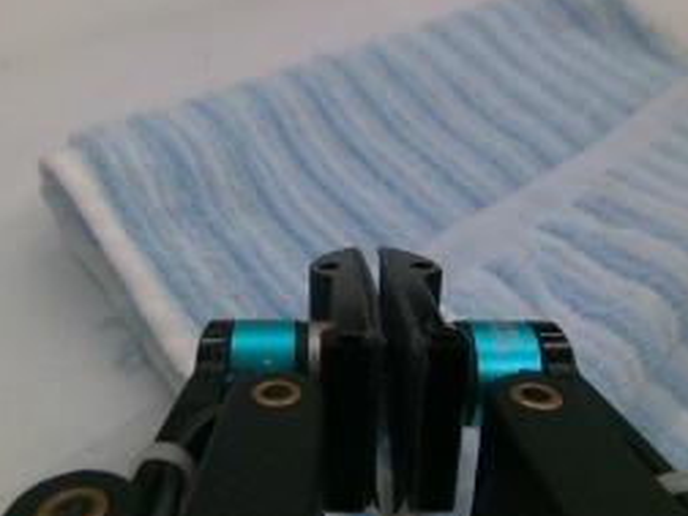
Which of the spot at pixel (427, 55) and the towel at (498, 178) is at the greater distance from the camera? Of the spot at pixel (427, 55) and the towel at (498, 178), the one with the larger depth is the spot at pixel (427, 55).
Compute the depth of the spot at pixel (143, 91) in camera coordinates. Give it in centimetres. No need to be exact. Along the camera's viewing axis, the spot at pixel (143, 91) is 20 cm out.
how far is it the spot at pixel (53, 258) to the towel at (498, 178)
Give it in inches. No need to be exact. Measured point to point, the spot at pixel (53, 258) and the towel at (498, 178) are 6 in apart.
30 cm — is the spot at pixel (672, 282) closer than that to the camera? yes
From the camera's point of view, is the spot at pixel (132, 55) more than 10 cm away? yes
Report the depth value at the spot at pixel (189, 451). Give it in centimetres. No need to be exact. From where the picture was taken, the spot at pixel (189, 451) is about 7 cm away.
